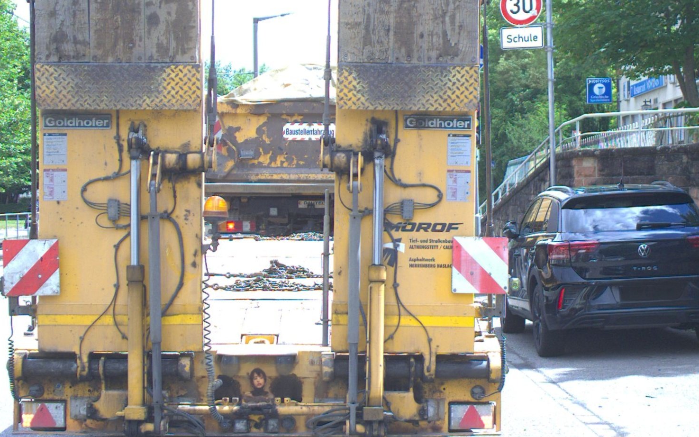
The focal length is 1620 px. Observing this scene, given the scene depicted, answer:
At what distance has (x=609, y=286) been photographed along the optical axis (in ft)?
47.1

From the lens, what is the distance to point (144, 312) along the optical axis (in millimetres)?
8114

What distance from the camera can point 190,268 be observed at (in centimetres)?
817

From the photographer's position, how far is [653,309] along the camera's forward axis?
566 inches

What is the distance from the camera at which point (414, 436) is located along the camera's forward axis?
8.41 metres

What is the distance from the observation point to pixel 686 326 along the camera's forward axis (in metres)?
14.5

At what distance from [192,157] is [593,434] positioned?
354 cm

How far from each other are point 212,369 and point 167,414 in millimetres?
384

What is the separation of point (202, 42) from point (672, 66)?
60.1 ft

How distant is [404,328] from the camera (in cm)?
827

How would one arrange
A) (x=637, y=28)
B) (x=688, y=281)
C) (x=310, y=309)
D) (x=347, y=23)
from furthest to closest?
(x=637, y=28), (x=688, y=281), (x=310, y=309), (x=347, y=23)

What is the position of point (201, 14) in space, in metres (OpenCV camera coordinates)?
(-0.74, -1.00, 8.04)

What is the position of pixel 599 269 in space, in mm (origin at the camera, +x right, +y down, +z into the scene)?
(2199, 444, 14287)

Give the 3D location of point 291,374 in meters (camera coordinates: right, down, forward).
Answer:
(-0.30, 0.80, 8.41)

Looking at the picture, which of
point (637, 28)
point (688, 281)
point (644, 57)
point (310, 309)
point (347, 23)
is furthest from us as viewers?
point (644, 57)

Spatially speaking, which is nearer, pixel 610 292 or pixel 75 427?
pixel 75 427

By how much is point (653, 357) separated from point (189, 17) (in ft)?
25.9

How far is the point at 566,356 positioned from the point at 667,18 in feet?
36.3

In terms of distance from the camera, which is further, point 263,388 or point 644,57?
point 644,57

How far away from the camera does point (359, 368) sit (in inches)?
320

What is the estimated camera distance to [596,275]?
14.4 m

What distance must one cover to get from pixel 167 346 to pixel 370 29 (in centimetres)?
188
